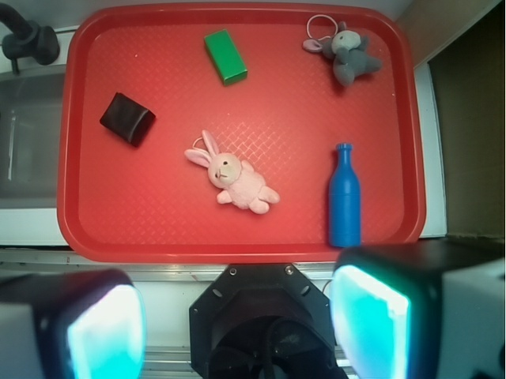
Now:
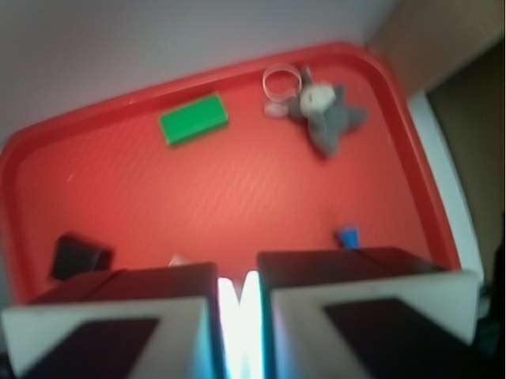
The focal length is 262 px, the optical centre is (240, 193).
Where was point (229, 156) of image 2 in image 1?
[266, 71]
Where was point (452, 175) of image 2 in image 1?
[437, 138]
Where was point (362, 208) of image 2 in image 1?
[359, 138]
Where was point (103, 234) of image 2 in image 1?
[151, 103]
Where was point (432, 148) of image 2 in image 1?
[425, 112]
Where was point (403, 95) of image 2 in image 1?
[412, 62]
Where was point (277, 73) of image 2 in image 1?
[320, 21]
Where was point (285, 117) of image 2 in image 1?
[318, 52]
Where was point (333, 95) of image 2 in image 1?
[359, 41]
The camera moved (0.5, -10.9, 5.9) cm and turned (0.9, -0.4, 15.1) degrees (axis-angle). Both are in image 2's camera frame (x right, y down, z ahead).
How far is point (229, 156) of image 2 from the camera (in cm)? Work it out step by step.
Match in image 1: (266, 71)
Lens distortion: small
With the camera's turn undone = (266, 71) rotated by (-0.9, 0.4, -15.1) degrees = (236, 73)
Disparity in y = 73 - 156 = -83 px
Pixels from centre = 73 - 193 = -120 px
Depth = (focal length * move down - pixels from centre * move ahead) / disparity = (262 * (-10.9) - (-120) * 5.9) / (-83) = (-2855.8 - (-708)) / (-83) = -2147.8 / (-83) = 25.9 cm
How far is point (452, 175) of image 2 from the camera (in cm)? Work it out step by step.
Match in image 1: (437, 138)
Lens distortion: too large to triangulate
Depth by eye ≈ 25.3 cm
